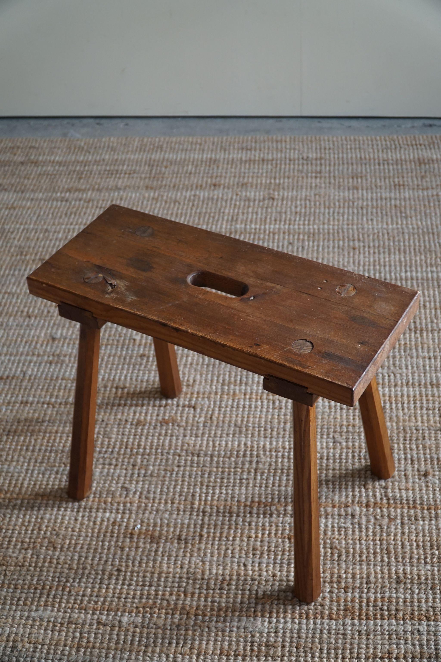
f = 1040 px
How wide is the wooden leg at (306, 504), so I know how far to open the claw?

About 0.03 m across.

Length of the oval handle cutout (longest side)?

0.08 m.

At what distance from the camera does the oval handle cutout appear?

Maybe 1.42 m.

